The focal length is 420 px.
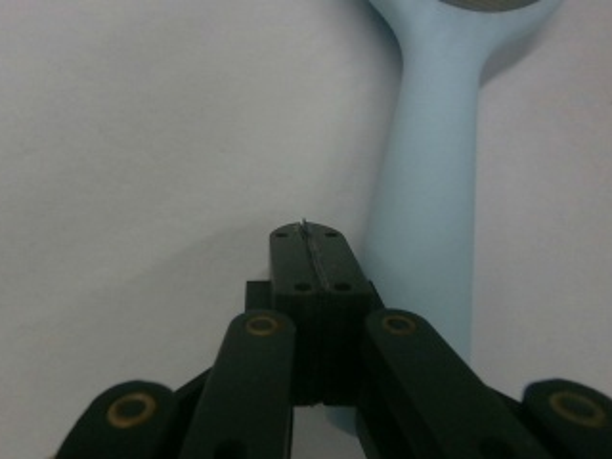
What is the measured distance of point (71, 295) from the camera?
0.357ft

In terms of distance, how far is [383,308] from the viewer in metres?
0.075

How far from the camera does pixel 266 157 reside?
0.405ft

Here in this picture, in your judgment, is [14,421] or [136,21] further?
[136,21]

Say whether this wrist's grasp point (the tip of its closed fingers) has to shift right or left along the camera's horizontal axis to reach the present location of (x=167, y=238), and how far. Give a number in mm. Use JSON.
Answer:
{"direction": "left", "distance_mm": 39}

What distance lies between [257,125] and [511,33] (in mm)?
86

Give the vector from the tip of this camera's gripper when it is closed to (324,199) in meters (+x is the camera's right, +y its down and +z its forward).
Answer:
(0.006, -0.016, 0.010)

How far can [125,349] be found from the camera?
0.108 m

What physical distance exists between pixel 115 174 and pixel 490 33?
4.76 inches

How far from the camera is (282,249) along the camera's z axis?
8.8 centimetres

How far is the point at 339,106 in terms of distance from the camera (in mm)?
130

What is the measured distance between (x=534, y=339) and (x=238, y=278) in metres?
0.087

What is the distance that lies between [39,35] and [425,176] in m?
0.122

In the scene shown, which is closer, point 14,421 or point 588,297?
point 14,421

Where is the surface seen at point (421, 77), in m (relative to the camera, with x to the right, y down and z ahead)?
(0.032, -0.043, 0.121)

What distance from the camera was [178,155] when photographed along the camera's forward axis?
0.120 m

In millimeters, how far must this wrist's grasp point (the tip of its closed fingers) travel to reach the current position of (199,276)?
30

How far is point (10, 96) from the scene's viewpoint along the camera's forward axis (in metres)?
0.116

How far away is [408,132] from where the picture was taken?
0.343ft

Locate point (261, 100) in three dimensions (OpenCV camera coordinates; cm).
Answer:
(-1.4, -4.0, 12.7)

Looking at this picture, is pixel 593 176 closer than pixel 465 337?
No

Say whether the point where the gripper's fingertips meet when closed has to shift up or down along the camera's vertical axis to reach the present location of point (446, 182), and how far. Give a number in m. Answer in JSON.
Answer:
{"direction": "up", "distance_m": 0.018}

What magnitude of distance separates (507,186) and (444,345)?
83 mm

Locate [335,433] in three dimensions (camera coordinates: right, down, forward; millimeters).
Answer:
(7, 48, 98)

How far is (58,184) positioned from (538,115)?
14.9 centimetres
